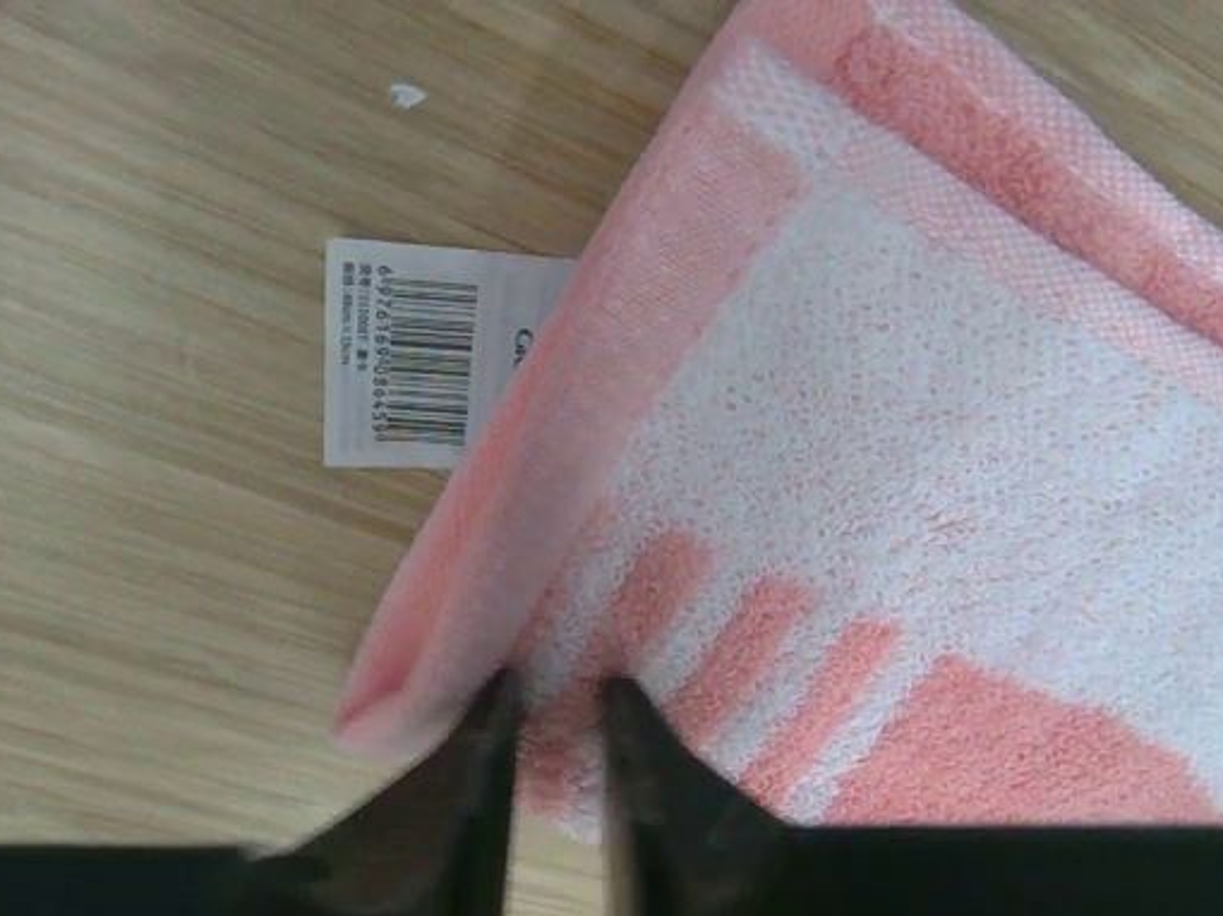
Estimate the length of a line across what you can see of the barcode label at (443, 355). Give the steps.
True span ≈ 2.9 cm
Opposite edges: (434, 468), (452, 251)
Apparent span = √((452 − 434)² + (468 − 251)²) = 218 px
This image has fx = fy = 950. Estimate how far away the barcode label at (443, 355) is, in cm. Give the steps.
Depth = focal length × true span / apparent span = 950 × 2.9 / 218 = 12.6 cm
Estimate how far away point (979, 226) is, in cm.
12.2
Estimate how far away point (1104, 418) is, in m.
0.135
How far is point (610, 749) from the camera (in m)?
0.112
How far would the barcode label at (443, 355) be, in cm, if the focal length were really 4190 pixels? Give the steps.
Depth = focal length × true span / apparent span = 4190 × 2.9 / 218 = 55.7 cm
